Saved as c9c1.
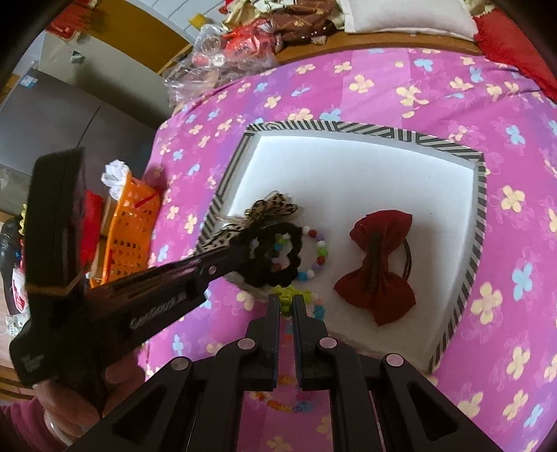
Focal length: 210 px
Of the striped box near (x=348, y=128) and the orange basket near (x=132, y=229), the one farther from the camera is the orange basket.
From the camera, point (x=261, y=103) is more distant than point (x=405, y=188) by 16.4 cm.
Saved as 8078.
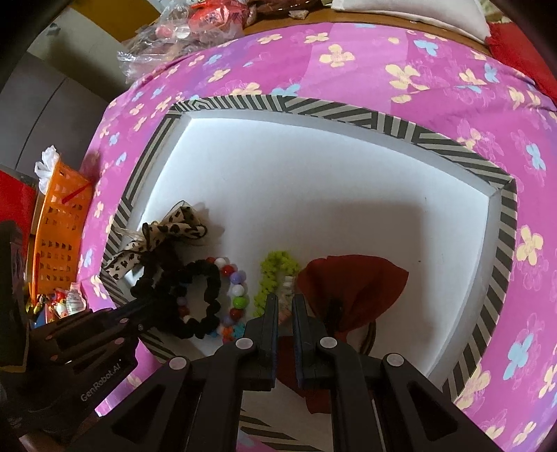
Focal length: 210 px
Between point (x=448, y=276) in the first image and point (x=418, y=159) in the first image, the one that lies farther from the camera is point (x=418, y=159) in the first image.
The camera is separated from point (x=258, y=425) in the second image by 11.1 cm.
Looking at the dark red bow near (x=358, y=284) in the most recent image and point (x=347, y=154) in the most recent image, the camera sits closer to the dark red bow near (x=358, y=284) in the most recent image.
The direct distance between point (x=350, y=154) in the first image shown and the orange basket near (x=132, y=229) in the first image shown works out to 47.3 cm.
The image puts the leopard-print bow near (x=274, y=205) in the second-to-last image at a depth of 22.7 cm.
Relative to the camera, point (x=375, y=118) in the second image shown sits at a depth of 11.2 cm.
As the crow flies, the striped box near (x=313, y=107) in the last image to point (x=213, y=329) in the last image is 18.0 cm.
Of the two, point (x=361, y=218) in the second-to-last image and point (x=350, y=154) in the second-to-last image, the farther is point (x=350, y=154) in the second-to-last image.
